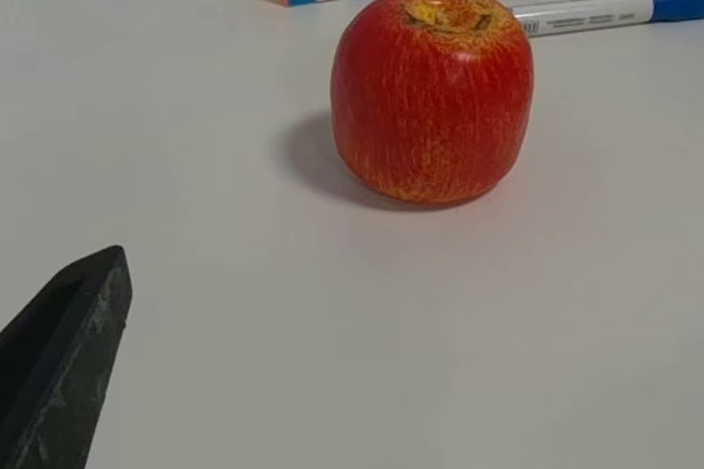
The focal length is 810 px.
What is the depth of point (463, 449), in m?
0.247
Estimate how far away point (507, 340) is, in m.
0.279
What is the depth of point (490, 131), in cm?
30.5
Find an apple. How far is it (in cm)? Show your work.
Pixel: (430, 94)
Edge pixels: (330, 95), (533, 95)
Apparent size = 533 - 330 = 203 px
Real size ≈ 7.8 cm
Depth = focal length · real size / apparent size = 810 · 7.8 / 203 = 31.1 cm
